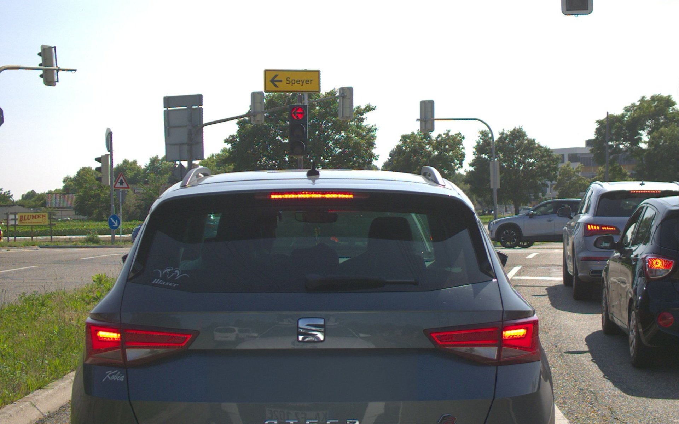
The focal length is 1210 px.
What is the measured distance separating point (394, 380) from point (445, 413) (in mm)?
201

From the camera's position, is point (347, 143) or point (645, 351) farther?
point (347, 143)

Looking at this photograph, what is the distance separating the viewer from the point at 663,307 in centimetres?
984

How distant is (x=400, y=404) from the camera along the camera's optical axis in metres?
3.93

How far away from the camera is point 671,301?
32.3 feet

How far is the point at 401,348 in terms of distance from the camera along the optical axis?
13.0 ft

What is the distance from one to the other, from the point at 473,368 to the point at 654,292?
6.28 metres

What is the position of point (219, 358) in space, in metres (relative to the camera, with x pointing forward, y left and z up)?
(3.95, 0.38, -0.49)

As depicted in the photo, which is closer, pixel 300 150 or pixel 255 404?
pixel 255 404

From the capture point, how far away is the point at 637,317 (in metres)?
10.7

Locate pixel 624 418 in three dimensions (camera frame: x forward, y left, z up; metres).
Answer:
(8.11, -1.92, -1.41)

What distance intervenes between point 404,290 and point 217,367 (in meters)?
0.67

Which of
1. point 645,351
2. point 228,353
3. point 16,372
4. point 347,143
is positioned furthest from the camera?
point 347,143

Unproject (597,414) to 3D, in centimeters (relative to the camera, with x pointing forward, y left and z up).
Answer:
(832, -178, -141)

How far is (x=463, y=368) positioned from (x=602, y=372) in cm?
638

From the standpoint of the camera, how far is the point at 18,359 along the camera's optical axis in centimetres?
981

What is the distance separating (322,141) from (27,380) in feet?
192

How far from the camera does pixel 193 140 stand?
5262 centimetres

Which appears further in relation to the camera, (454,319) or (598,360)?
(598,360)

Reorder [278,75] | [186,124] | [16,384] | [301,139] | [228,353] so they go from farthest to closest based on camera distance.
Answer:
1. [301,139]
2. [186,124]
3. [278,75]
4. [16,384]
5. [228,353]

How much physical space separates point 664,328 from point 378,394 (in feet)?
20.8

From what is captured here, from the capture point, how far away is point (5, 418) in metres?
7.62

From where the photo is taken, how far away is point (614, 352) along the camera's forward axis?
1143 centimetres
